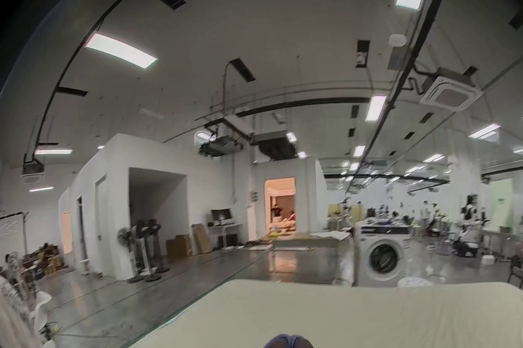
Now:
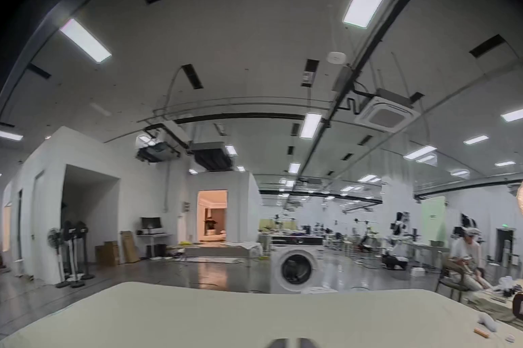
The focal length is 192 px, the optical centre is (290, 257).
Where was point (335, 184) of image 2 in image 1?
[398, 165]
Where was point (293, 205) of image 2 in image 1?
[356, 188]
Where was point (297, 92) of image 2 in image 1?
[353, 74]
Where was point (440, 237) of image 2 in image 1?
[509, 222]
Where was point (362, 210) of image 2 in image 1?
[428, 191]
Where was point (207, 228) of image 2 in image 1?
[273, 215]
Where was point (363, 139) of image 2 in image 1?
[424, 116]
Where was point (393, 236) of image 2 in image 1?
[464, 221]
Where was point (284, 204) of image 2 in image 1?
[347, 187]
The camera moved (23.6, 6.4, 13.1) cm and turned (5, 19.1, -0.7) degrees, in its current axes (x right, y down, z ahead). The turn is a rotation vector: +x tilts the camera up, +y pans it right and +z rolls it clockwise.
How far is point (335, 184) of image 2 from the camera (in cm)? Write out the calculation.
Same point in image 1: (398, 165)
Lens distortion: too large to triangulate
Estimated depth ≈ 836.0 cm
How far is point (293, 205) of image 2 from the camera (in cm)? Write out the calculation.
Same point in image 1: (356, 188)
Lens distortion: too large to triangulate
Estimated depth ≈ 795.3 cm
